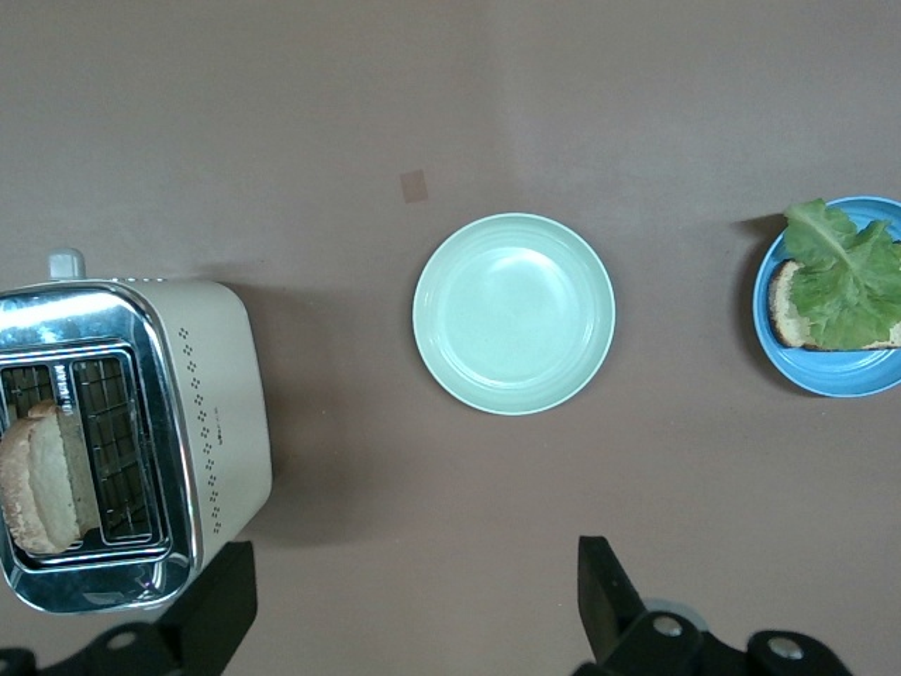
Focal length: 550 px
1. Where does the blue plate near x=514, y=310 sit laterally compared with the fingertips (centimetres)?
7.0 cm to the right.
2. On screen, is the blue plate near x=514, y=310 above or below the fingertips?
The blue plate near x=514, y=310 appears above the fingertips in the image.
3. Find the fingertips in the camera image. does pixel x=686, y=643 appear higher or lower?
In the camera image, pixel x=686, y=643 appears lower than the fingertips.
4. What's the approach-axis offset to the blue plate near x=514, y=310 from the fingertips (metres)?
About 0.401 m, forward only.
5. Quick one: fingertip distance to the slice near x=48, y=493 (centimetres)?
Roughly 34.1 cm.
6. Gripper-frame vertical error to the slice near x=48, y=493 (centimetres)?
You'd move 5.8 cm down.
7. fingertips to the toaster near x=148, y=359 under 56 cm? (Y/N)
Y
